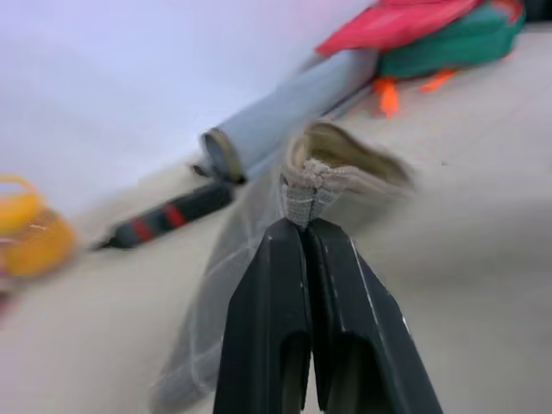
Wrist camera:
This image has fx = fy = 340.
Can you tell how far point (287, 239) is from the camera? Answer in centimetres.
7.6 centimetres
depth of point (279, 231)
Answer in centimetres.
7.9 centimetres
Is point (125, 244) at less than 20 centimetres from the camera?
no
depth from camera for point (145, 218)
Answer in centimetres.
40.9 centimetres
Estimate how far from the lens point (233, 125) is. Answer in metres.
0.455 metres
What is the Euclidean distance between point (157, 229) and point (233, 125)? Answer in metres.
0.169 metres
